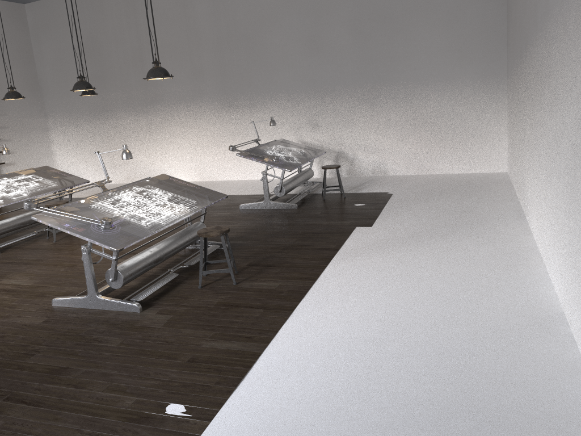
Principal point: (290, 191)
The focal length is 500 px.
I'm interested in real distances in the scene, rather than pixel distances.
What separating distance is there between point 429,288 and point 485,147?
5578mm

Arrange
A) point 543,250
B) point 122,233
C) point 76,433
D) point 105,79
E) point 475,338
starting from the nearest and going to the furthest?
point 76,433 < point 475,338 < point 122,233 < point 543,250 < point 105,79

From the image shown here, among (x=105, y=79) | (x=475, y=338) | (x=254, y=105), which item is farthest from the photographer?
(x=105, y=79)

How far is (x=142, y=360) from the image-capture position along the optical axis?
3562 millimetres

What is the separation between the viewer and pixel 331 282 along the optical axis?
15.4 feet

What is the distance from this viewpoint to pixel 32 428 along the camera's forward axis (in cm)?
290

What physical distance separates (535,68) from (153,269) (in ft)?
14.7

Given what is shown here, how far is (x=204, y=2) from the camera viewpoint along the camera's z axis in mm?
10317

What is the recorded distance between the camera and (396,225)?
6.37 m

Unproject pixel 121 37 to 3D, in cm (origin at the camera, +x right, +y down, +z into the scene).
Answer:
(-375, -341, 1113)

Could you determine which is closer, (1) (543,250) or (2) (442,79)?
(1) (543,250)

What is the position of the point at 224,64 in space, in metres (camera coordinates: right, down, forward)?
(-1.36, -2.65, 10.46)

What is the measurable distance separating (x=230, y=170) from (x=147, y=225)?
20.6 ft

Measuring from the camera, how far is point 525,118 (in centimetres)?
607

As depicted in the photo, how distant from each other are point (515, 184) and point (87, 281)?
6107 mm

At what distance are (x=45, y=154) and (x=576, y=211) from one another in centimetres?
1202

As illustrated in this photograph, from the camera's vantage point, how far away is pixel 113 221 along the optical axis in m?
4.63

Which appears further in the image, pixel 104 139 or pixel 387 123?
pixel 104 139

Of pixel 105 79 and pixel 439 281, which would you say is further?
pixel 105 79

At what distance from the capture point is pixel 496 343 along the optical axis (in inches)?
132

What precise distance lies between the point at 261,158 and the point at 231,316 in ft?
13.0

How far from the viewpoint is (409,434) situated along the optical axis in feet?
8.44

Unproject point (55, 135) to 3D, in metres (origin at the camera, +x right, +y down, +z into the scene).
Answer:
(-5.75, -1.37, 12.31)
